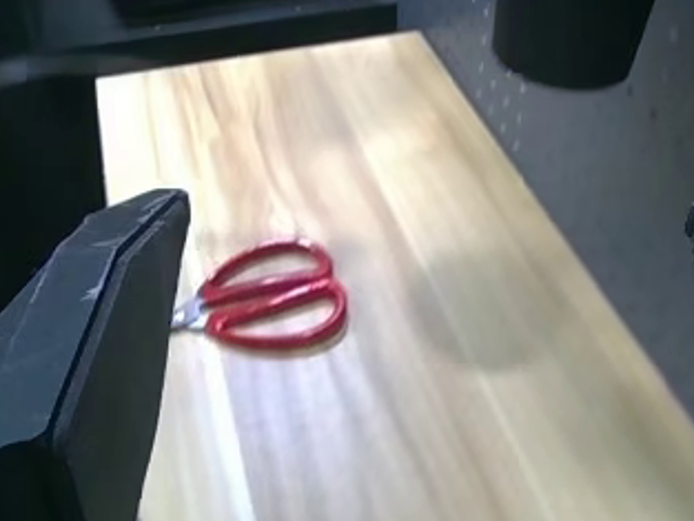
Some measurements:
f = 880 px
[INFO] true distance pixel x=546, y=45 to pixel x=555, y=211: 10.1 inches.
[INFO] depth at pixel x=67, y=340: 3.5 inches.
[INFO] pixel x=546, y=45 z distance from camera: 13.5 inches.
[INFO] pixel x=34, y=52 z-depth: 36.1 inches.
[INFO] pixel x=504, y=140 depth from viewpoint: 25.5 inches.
